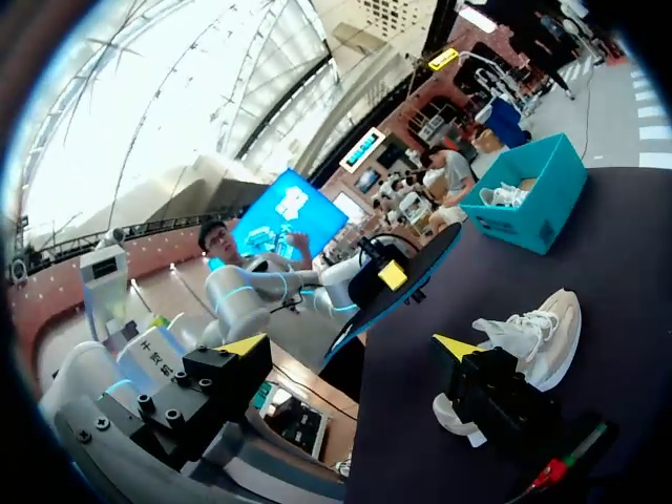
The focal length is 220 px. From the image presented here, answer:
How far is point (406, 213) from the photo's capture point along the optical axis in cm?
408.4

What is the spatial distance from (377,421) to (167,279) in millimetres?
3306

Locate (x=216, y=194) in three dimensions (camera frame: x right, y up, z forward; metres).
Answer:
(-3.770, 1.792, 5.244)

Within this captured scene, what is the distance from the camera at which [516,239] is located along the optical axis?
46.2 centimetres

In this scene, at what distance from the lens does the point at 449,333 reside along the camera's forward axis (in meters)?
0.509

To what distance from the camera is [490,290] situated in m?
0.478

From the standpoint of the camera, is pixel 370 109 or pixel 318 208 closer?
pixel 318 208

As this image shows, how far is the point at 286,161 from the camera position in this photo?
5895 mm

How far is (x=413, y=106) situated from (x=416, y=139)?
3.903 ft

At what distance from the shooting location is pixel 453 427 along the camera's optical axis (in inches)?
8.29

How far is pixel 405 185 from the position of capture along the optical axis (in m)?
4.974

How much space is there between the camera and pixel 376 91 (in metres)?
5.690

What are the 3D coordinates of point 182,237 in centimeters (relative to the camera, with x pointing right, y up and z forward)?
(-298.9, 36.4, 309.0)

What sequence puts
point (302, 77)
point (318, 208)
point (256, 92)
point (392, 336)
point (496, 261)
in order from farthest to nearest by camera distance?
1. point (302, 77)
2. point (256, 92)
3. point (318, 208)
4. point (392, 336)
5. point (496, 261)

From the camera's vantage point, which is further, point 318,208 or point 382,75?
point 382,75

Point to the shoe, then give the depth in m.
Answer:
(526,335), 0.206 m

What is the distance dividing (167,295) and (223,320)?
2.775 m

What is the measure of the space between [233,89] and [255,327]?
5.302m
